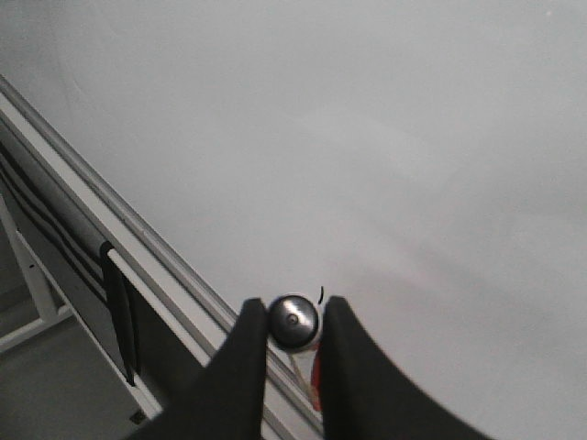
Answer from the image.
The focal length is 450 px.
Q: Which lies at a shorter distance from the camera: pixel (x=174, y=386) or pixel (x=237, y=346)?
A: pixel (x=237, y=346)
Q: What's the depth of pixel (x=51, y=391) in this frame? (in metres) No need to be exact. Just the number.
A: 1.05
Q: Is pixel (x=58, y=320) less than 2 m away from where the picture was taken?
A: yep
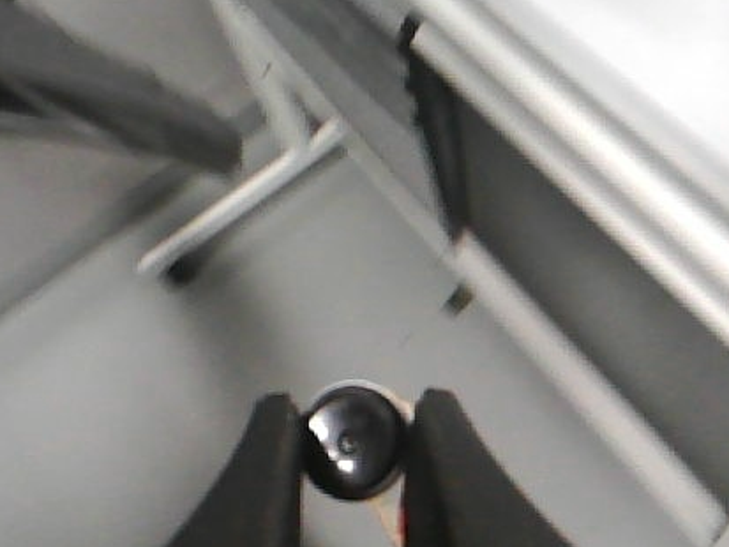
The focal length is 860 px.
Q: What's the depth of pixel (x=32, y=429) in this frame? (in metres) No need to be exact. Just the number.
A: 1.27
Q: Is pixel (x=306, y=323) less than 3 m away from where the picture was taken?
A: yep
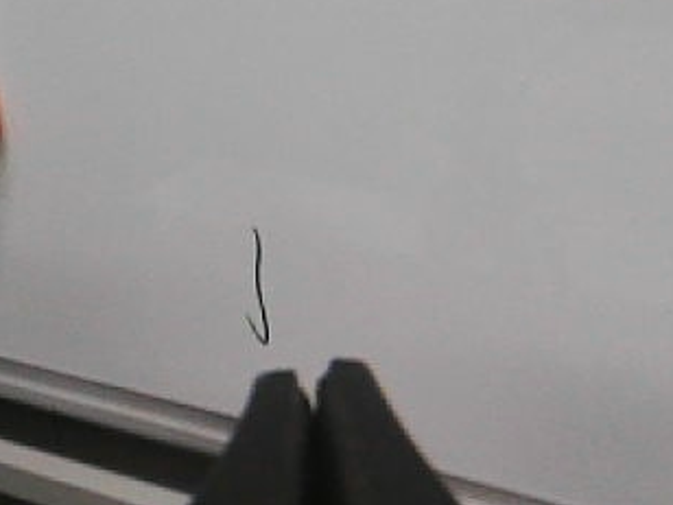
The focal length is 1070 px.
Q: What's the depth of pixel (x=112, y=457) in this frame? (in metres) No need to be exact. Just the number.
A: 0.47
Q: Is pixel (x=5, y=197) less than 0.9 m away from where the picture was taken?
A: yep
